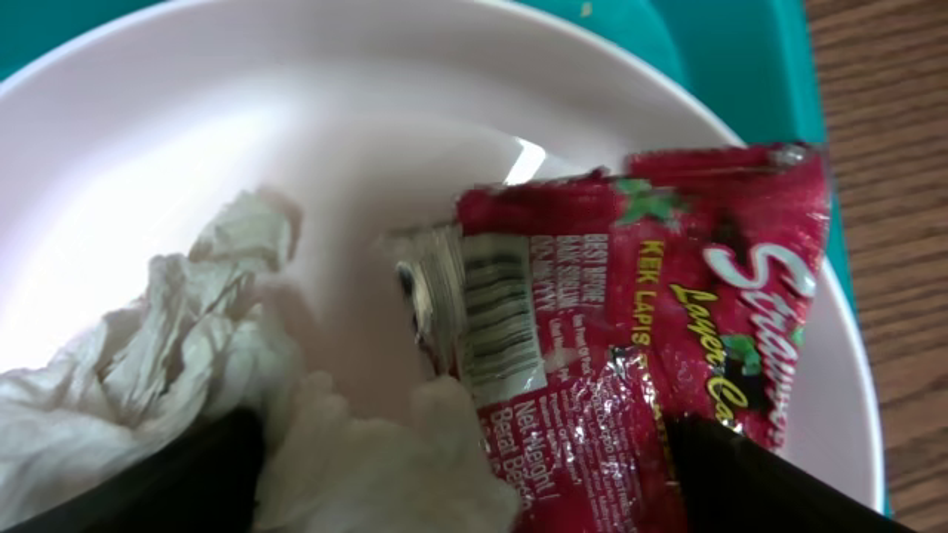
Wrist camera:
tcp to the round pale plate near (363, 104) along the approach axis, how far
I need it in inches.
1.2 in along the approach axis.
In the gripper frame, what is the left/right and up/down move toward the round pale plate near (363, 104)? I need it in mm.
Shift 21 mm left and 59 mm up.
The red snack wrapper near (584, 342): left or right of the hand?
Right, that's it.
